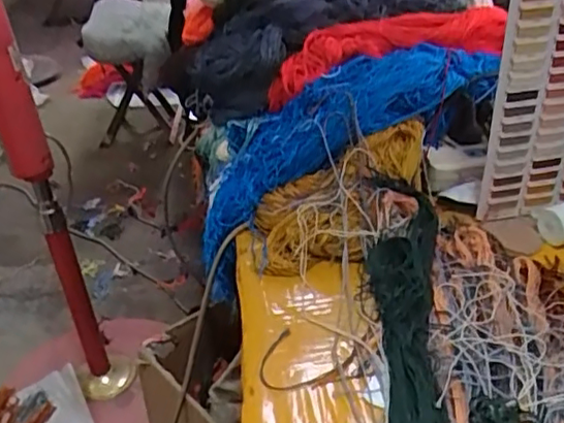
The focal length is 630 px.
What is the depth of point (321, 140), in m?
0.640
